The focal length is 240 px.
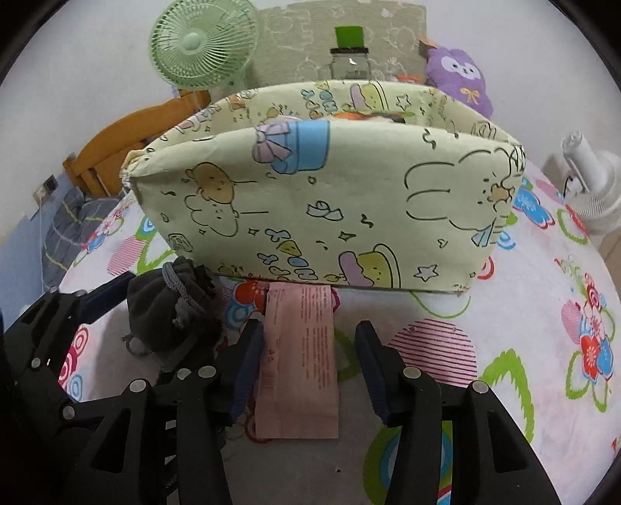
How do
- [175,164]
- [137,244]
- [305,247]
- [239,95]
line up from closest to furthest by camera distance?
[175,164], [305,247], [239,95], [137,244]

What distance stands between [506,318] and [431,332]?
0.058 metres

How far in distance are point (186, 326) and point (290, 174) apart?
0.094 m

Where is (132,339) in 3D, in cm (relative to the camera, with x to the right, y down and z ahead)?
(-12.8, 5.3, 13.4)

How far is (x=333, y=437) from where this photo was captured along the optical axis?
91 mm

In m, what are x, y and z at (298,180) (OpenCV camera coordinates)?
(-0.004, -0.031, 0.082)

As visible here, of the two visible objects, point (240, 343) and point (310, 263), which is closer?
point (240, 343)

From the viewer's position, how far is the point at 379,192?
80 mm

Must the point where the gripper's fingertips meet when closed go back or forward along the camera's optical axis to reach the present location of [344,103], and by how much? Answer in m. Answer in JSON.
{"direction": "forward", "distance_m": 0.042}

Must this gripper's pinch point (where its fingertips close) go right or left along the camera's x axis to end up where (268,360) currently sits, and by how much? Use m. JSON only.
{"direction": "left", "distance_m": 0.023}

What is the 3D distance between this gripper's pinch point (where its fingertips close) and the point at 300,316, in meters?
0.011

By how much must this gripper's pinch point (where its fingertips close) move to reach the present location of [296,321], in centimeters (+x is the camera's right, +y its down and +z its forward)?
(-0.8, -0.6, 0.2)

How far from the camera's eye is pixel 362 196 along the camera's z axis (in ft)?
0.273

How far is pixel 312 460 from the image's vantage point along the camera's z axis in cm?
8.5

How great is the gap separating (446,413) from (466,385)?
58 mm

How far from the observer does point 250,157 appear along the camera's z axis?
0.076 metres

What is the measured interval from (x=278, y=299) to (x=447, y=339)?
0.333ft

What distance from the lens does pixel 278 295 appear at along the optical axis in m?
0.142

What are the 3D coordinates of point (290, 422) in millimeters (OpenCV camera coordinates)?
(-9, 76, 99)

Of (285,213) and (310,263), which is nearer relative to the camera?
(285,213)

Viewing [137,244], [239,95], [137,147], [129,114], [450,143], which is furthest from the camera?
[137,147]

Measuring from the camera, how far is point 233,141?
0.073m

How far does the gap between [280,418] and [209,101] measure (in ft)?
2.286

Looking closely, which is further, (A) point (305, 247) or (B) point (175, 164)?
(A) point (305, 247)

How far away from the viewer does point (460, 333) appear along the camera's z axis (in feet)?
0.371

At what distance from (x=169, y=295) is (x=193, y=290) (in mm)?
14

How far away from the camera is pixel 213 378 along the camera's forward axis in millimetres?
71
